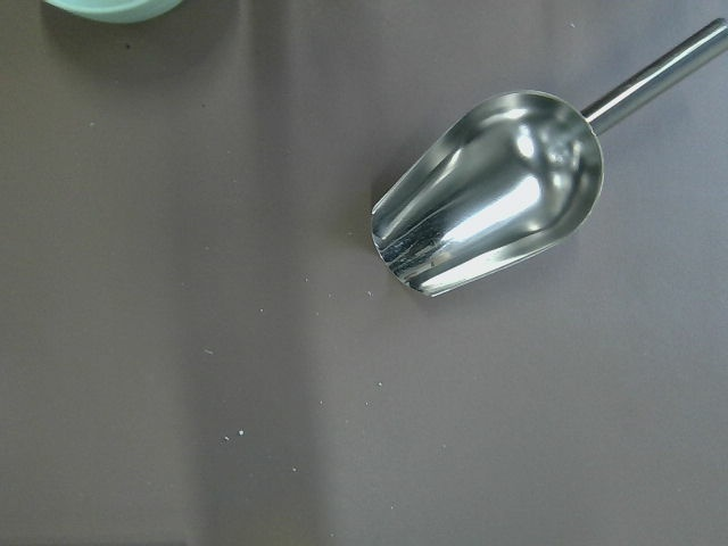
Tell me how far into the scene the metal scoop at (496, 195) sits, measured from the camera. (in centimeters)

About 33.0 centimeters from the camera.

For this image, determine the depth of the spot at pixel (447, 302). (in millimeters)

360 millimeters.

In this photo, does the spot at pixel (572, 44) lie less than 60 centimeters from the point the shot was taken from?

yes

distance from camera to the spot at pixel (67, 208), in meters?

Close to 0.363 meters.

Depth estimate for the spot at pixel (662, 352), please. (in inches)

Around 14.1 inches.

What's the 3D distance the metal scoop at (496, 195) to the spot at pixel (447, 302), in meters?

Somewhere around 0.080 meters.

